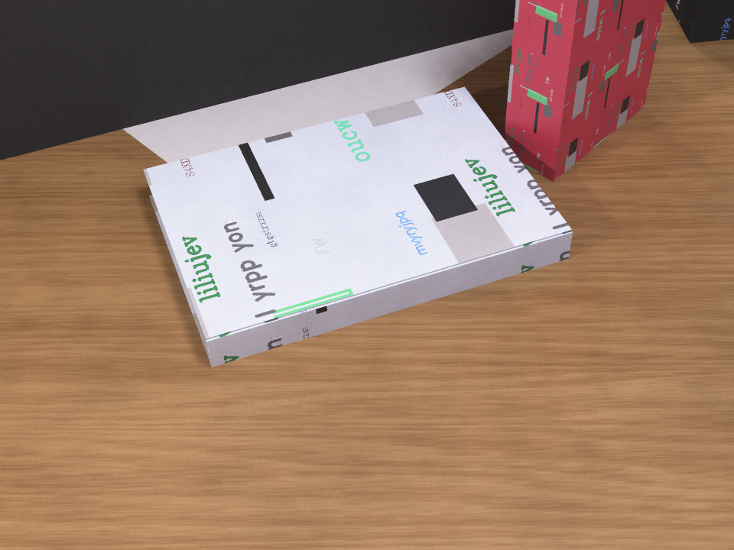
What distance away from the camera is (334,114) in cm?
65.0

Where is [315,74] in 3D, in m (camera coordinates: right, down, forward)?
(-0.032, -0.124, 0.672)

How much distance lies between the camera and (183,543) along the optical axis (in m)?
0.453

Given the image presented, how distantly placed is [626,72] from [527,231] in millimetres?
123

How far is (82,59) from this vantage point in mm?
604

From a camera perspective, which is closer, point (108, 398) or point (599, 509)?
point (599, 509)

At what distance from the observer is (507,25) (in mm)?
704

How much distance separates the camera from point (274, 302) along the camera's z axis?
519 mm

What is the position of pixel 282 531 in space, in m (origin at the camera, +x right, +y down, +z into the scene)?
(-0.036, 0.108, 0.456)

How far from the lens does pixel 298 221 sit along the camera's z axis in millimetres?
558

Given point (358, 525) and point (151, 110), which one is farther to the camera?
point (151, 110)

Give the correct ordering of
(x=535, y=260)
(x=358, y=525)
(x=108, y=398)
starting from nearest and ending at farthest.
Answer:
1. (x=358, y=525)
2. (x=108, y=398)
3. (x=535, y=260)

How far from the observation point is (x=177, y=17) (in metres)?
0.608

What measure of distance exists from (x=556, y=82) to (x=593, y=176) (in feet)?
0.233

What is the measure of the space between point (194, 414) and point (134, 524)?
60mm

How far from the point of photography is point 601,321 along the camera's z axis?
0.532 metres

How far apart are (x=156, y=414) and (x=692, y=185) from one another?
1.036 feet
